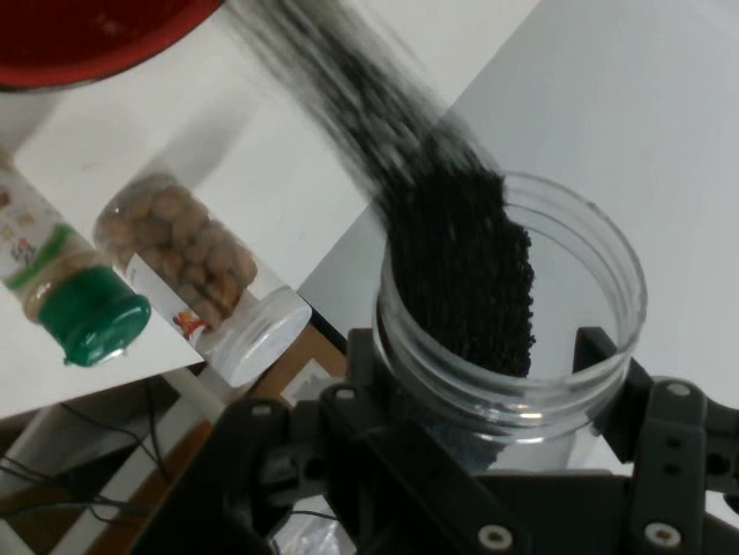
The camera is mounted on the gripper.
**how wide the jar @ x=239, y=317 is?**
around 61 millimetres

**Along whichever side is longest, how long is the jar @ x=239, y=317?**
around 131 millimetres

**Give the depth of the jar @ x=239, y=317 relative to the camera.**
around 385 millimetres

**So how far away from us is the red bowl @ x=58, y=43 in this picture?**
around 216 millimetres

